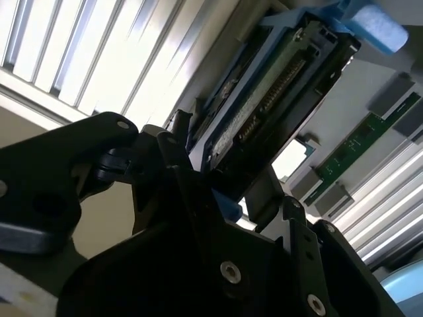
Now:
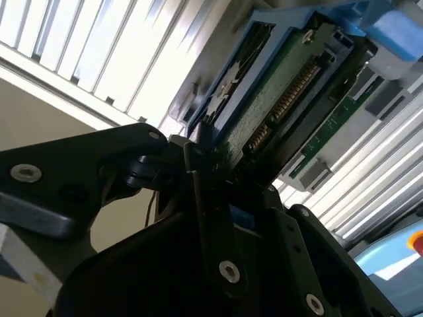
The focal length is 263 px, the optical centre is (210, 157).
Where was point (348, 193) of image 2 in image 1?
[365, 217]
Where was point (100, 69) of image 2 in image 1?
[85, 79]
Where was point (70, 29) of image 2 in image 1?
[47, 33]
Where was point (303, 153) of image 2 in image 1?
[320, 177]
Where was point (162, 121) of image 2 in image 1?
hidden
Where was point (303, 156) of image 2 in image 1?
[321, 181]
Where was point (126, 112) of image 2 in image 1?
hidden
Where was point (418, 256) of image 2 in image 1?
out of view
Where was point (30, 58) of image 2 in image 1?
[2, 67]
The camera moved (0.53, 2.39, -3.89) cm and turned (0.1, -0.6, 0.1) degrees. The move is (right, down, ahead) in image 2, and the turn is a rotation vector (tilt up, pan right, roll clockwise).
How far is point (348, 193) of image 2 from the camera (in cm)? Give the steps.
In image 1: (365, 217)
Lens distortion: small
With the camera's turn undone = (365, 217) rotated by (-0.1, 0.6, -0.1) degrees = (369, 218)
Shift in y = 218 - 193 = 25 px
Pixels from centre = 218 - 157 = 61 px
Depth = (focal length * move down - pixels from centre * move ahead) / shift = (263 * 2.39 - 61 * (-3.89)) / 25 = (628.57 - (-237.29)) / 25 = 865.86 / 25 = 34.6 cm
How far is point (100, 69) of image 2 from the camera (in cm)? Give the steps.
In image 1: (85, 79)
Lens distortion: small
With the camera's turn undone = (85, 79) rotated by (-0.1, 0.6, -0.1) degrees = (88, 80)
Shift in x = 88 - 100 = -12 px
Pixels from centre = 88 - 210 = -122 px
Depth = (focal length * move right - pixels from centre * move ahead) / shift = (263 * 0.53 - (-122) * (-3.89)) / (-12) = (139.39 - 474.58) / (-12) = -335.19 / (-12) = 27.9 cm
